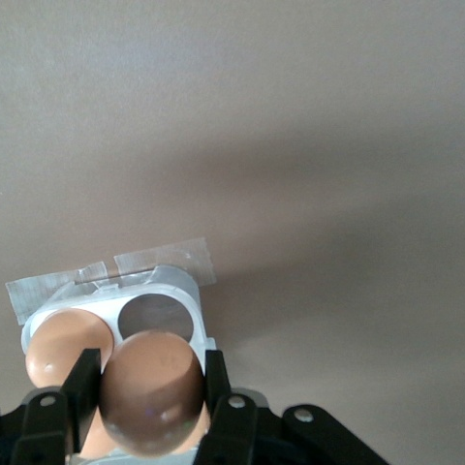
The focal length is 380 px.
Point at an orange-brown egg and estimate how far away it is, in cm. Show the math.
Pixel: (70, 331)
Endpoints: (26, 362), (106, 326)
Apparent size = √((106 − 26)² + (362 − 326)²) = 88 px
Real size ≈ 4.1 cm
Distance from the camera = focal length × real size / apparent size = 380 × 4.1 / 88 = 17.7 cm
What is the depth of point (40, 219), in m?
0.22
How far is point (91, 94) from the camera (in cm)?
19.6
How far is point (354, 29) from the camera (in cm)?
18.0
